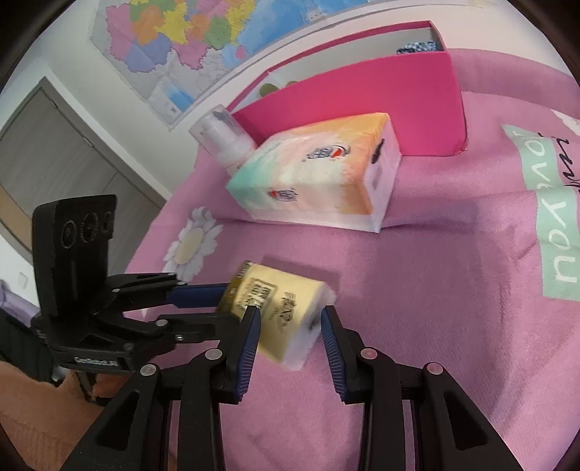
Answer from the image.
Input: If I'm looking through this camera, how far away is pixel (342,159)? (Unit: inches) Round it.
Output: Around 5 in
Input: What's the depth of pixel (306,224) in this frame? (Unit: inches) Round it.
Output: Around 7 in
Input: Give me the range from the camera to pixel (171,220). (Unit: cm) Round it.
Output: Around 40 cm
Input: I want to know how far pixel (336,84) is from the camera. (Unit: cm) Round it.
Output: Around 13 cm
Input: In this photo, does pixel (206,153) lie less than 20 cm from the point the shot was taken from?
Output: No
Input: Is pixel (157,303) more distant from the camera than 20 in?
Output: No
